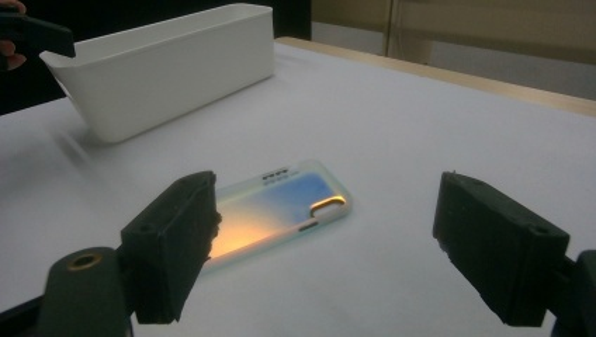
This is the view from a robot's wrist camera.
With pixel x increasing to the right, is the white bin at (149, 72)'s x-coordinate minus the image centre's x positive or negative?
negative
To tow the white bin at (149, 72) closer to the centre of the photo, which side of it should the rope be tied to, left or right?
right
